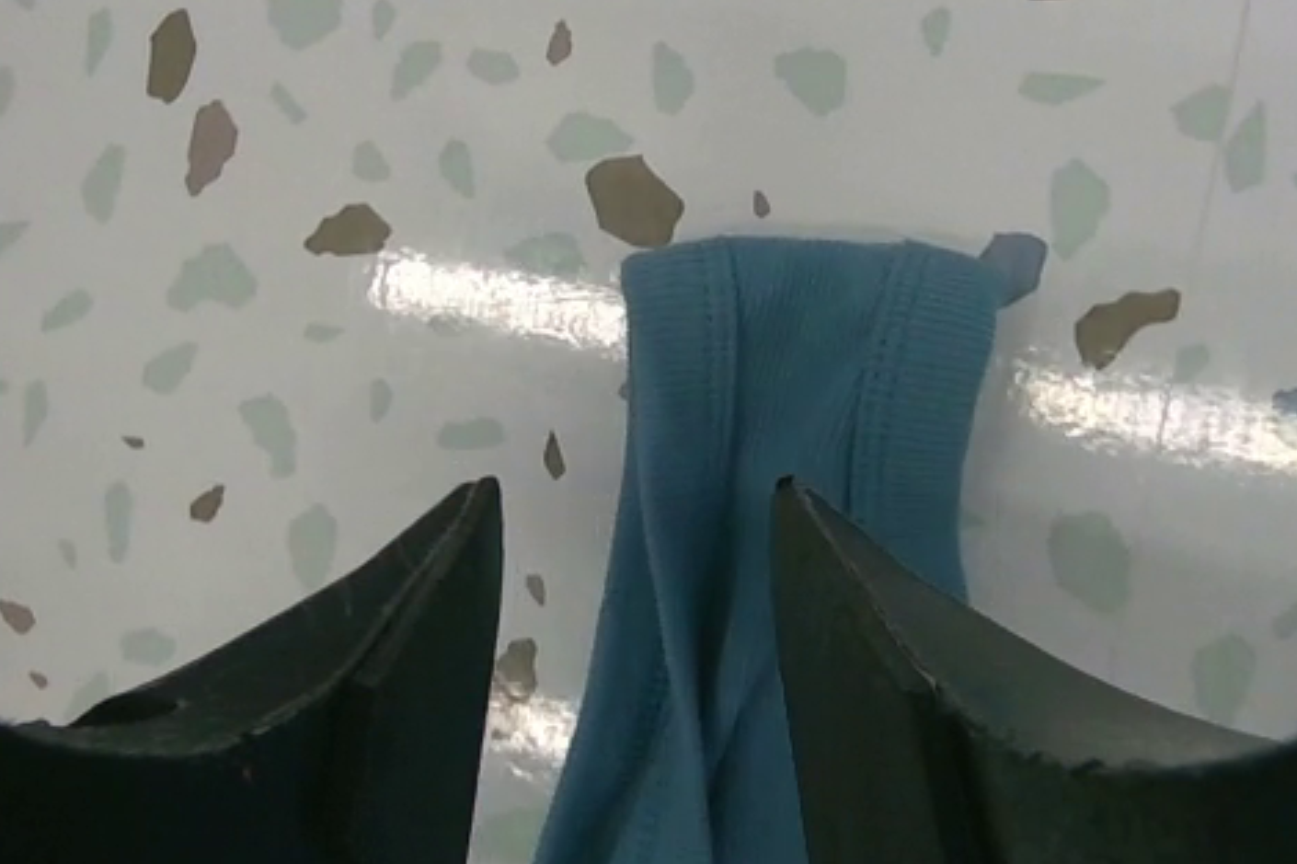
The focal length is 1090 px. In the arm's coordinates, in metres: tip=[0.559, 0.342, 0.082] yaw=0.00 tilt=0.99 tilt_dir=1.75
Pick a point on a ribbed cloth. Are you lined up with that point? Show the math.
Ribbed cloth: pixel (820, 362)
Where the gripper would land if it went straight down: (700, 501)
Gap right in the picture ≈ 0.021 m
Gap up in the picture ≈ 0.024 m
Picture right, in the arm's axes = (cos(yaw), sin(yaw)) = (cos(0.00), sin(0.00)) = (1.000, 0.000)
Picture up, in the arm's axes = (-sin(yaw), cos(yaw)) = (0.000, 1.000)
Move = gap right × picture right + gap up × picture up = 0.021 × (1.000, 0.000) + 0.024 × (0.000, 1.000) = (0.021, 0.024) m
Goal = tip + move = (0.559, 0.342) + (0.021, 0.024) = (0.580, 0.366) m
Length of the move = √(0.021² + 0.024²) = 0.032 m
Lined up (within 0.02 m)? 0.032 ≥ 0.02, so no
